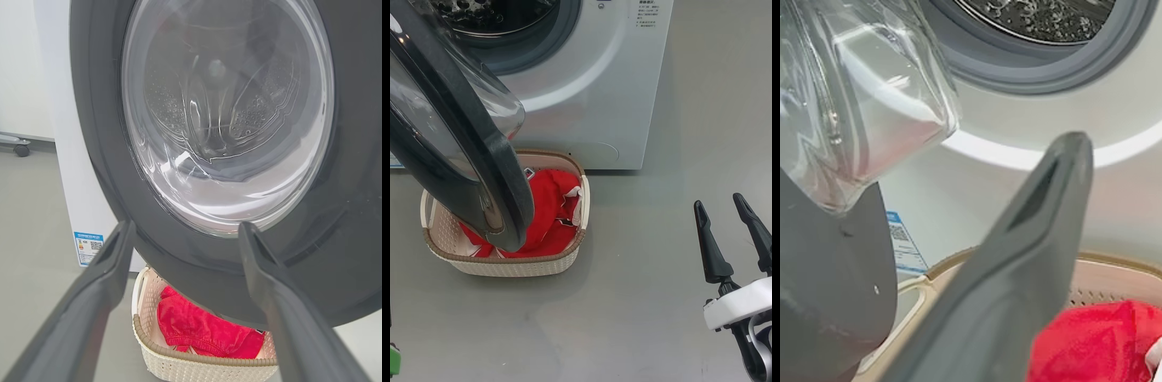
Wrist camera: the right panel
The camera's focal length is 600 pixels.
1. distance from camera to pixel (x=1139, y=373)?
20.9 inches
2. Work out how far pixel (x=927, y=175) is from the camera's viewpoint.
27.1 inches
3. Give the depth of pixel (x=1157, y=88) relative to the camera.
18.7 inches
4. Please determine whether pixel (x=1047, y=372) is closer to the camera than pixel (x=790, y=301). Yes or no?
no
